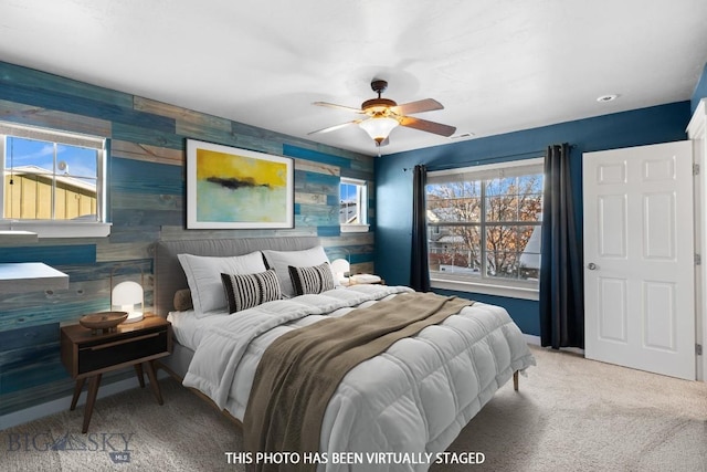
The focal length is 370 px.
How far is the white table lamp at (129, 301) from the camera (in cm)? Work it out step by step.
Opposite edges: (127, 280), (127, 322)
True size ≈ 32.3 cm
Size in the image = 322 - 280 = 42 px
Distance = focal length · true size / size in the image = 370 · 32.3 / 42 = 284.5 cm
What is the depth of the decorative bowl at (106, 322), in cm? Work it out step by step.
Opposite edges: (78, 323), (127, 318)
True size ≈ 33.1 cm
Size in the image = √((127 - 78)² + (323 - 318)²) = 49 px
Distance = focal length · true size / size in the image = 370 · 33.1 / 49 = 249.9 cm
